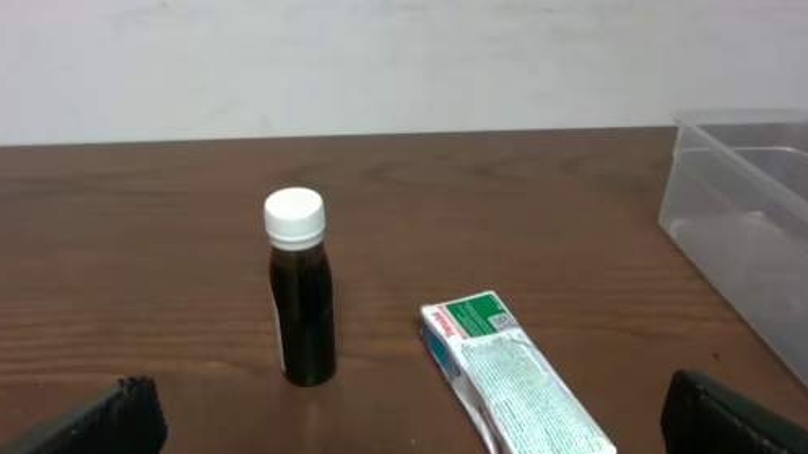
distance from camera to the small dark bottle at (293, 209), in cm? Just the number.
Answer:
25.8
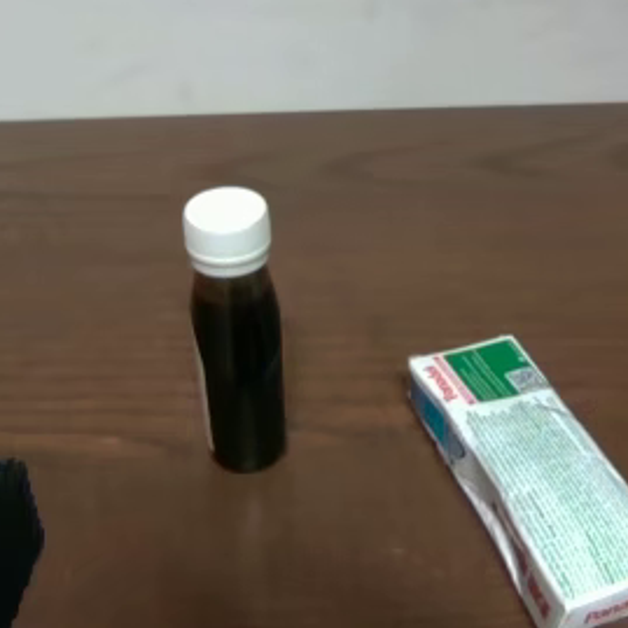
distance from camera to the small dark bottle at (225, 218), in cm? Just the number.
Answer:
25.8
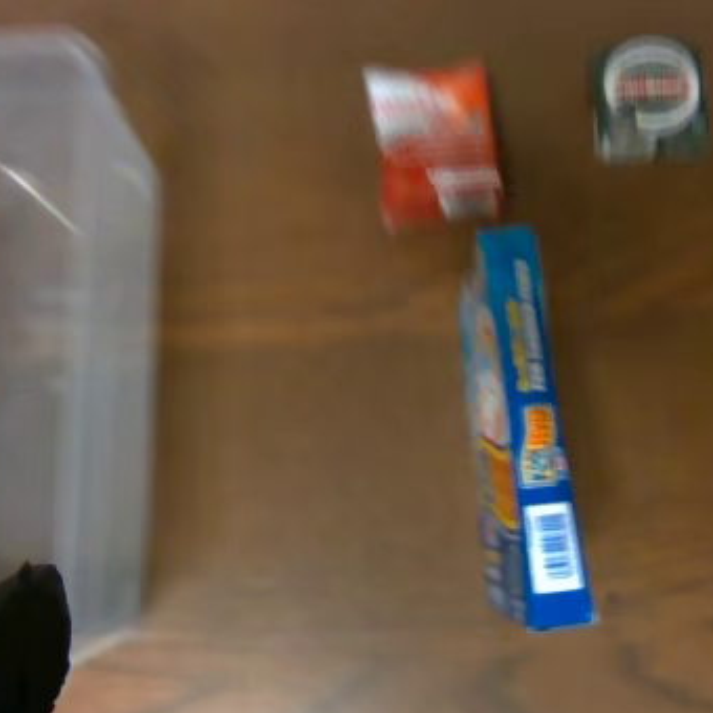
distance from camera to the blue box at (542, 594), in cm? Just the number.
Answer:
26.6
